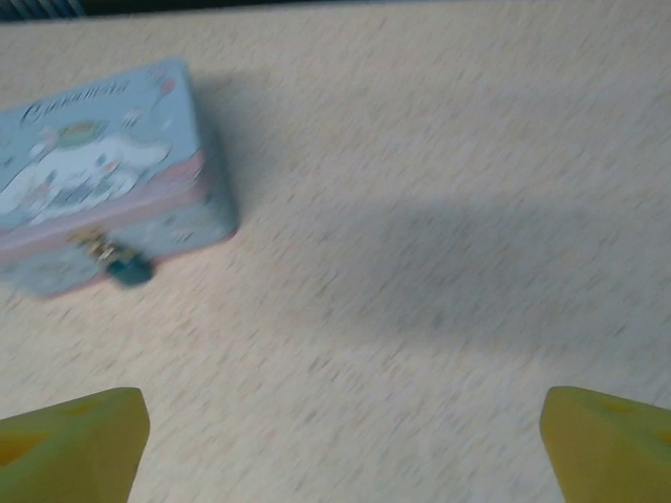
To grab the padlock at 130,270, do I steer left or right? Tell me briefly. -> Left, that's it.
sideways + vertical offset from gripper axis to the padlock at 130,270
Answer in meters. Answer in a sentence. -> Go 0.152m to the left and 0.068m down.
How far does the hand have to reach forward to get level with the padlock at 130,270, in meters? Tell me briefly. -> Approximately 0.191m.
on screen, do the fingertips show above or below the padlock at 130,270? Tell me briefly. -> The fingertips appear below the padlock at 130,270 in the photo.
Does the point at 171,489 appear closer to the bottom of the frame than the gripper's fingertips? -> Yes.
